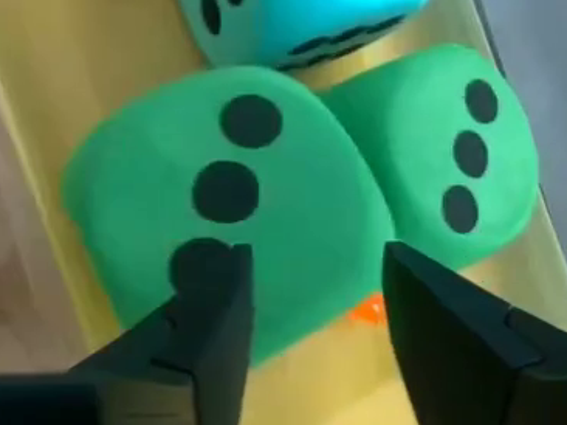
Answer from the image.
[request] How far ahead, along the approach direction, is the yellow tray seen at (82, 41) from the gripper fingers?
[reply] Approximately 12.0 centimeters.
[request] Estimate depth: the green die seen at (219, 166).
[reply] Approximately 13.3 centimeters.
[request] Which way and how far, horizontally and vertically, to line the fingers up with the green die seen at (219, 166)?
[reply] Left by 2.7 centimeters, up by 1.4 centimeters.
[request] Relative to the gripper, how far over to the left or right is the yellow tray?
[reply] Left by 9.2 centimeters.
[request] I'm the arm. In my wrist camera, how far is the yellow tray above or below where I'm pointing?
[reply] Up by 4.0 centimeters.
